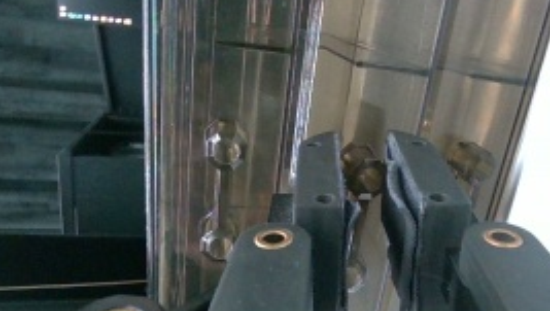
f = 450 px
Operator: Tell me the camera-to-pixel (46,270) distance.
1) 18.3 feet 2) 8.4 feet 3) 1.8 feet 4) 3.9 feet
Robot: 4)
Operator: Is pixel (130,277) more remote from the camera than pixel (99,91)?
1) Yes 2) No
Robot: 2)
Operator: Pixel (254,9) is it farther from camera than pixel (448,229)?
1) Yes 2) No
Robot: 1)
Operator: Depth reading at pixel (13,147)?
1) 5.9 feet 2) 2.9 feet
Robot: 1)
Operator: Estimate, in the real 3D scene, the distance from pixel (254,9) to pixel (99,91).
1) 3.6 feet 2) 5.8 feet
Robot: 2)
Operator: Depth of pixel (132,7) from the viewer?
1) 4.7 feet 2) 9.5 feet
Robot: 1)
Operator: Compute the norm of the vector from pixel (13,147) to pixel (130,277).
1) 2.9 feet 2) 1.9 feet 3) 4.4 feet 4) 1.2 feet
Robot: 1)
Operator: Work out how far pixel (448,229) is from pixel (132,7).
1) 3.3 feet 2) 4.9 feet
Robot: 2)
